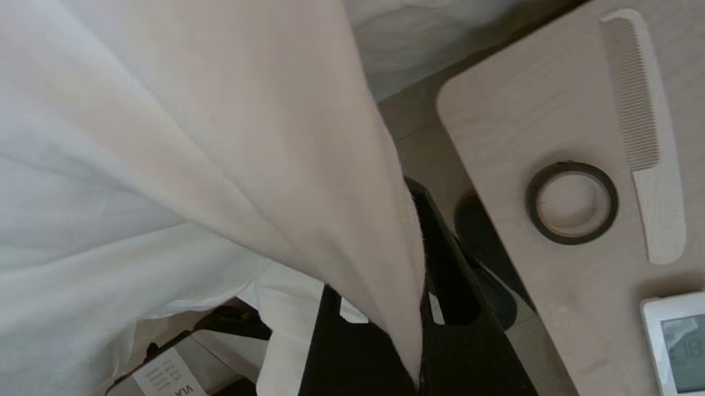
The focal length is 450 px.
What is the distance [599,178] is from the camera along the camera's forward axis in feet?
1.034

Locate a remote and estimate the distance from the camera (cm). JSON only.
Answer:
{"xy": [701, 363], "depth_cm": 32.6}

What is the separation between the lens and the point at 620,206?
1.049ft

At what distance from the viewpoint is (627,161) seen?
1.033ft

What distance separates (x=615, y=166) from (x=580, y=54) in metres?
0.083

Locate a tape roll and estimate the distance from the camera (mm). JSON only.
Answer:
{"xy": [570, 202], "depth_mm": 323}

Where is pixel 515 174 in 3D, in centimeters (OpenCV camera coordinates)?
(11.9, -1.7, 32.8)

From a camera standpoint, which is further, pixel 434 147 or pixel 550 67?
pixel 434 147

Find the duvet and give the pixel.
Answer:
(141,137)

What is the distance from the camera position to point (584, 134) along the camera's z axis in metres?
0.317

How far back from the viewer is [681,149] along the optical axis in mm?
308

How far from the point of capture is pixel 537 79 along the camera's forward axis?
316 millimetres

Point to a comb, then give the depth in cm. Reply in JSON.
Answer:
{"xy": [643, 137], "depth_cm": 31.1}

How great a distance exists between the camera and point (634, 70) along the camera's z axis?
1.006ft

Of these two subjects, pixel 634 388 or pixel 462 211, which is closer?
pixel 634 388

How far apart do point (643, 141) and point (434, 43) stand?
170 mm

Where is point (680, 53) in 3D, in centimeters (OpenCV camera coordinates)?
(22.0, -9.7, 29.9)

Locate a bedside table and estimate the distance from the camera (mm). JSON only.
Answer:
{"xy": [535, 95], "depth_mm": 318}

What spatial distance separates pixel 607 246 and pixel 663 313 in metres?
0.064

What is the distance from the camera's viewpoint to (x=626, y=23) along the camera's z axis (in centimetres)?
30.2

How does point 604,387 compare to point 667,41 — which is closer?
point 667,41
